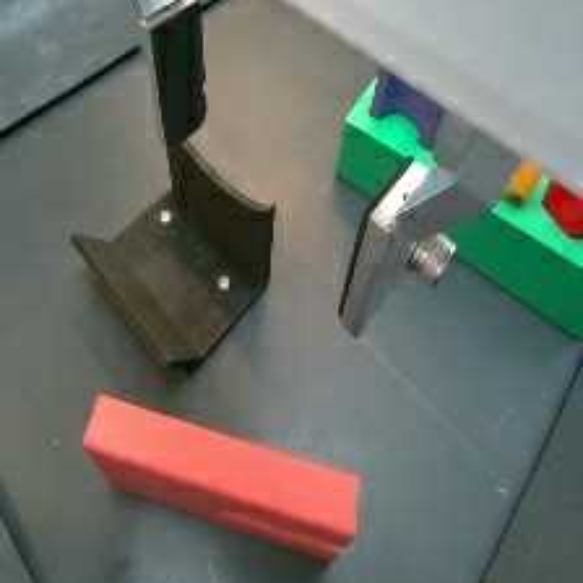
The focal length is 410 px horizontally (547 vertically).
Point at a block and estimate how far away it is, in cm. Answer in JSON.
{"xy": [305, 506], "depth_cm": 21.0}
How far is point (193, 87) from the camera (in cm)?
17.0
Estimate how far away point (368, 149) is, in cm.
36.4
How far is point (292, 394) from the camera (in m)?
0.304
